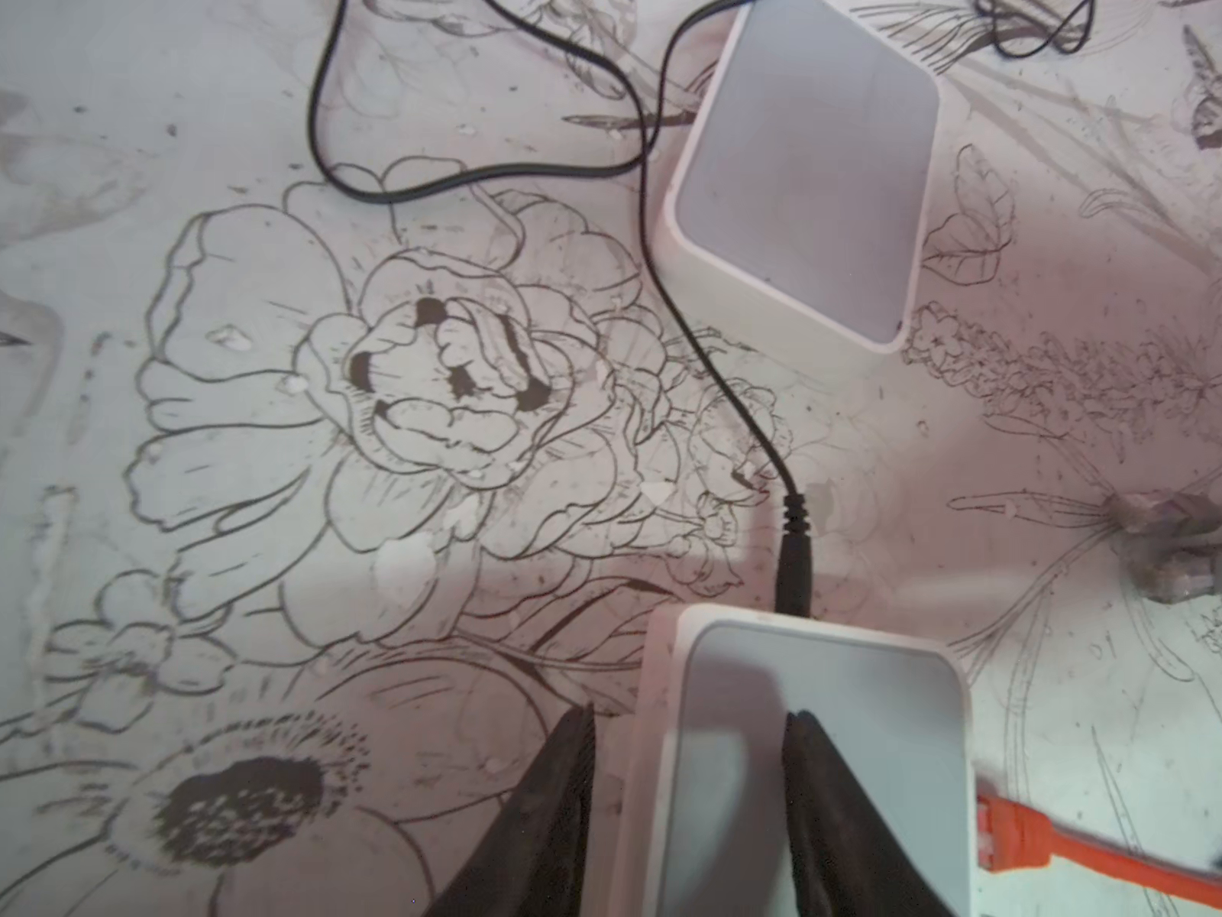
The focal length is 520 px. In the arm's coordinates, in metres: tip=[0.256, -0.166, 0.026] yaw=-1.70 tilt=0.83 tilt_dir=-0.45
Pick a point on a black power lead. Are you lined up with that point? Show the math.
Black power lead: pixel (794, 562)
Where the gripper would land if it went straight down: (682, 746)
Offset right in the image ≈ 0.031 m
Offset up in the image ≈ 0.032 m
Image right, in the arm's axes = (cos(yaw), sin(yaw)) = (cos(-1.70), sin(-1.70)) = (-0.129, -0.992)
Image up, in the arm's axes = (-sin(yaw), cos(yaw)) = (0.992, -0.129)
Move = offset right × image right + offset up × image up = 0.031 × (-0.129, -0.992) + 0.032 × (0.992, -0.129) = (0.028, -0.035) m
New position = tip + move = (0.256, -0.166) + (0.028, -0.035) = (0.284, -0.201) m
Distance to move = √(0.028² + (-0.035)²) = 0.045 m
Lined up (within 0.02 m)? 0.045 ≥ 0.02, so no
